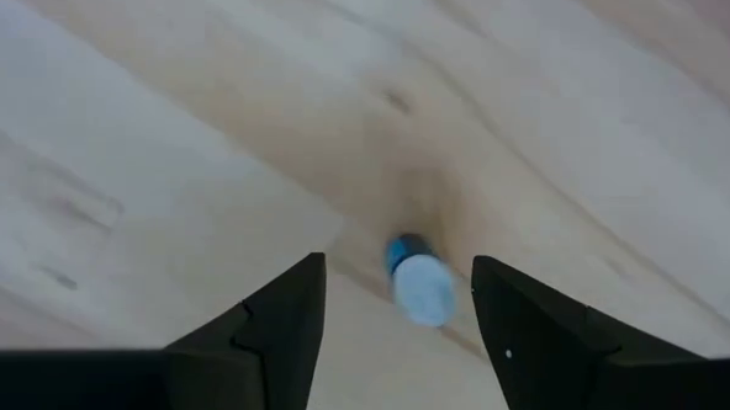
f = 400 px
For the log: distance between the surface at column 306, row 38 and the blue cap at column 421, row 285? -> 0.087 metres
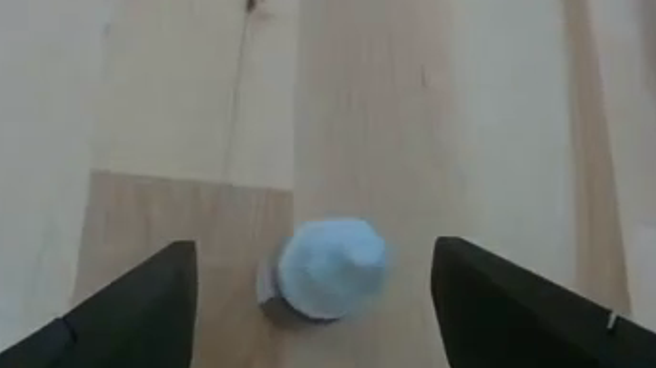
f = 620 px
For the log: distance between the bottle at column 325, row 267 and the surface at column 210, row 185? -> 0.036 metres
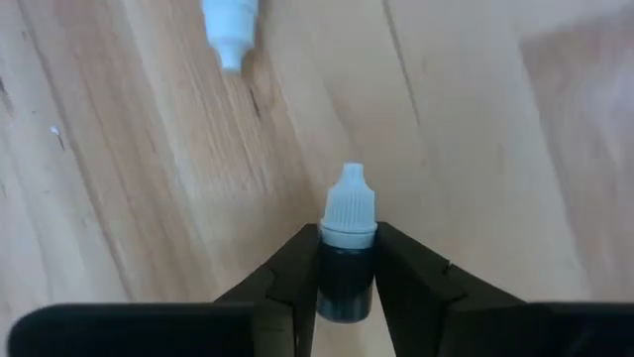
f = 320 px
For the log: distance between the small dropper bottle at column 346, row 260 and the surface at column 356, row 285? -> 0.008 metres
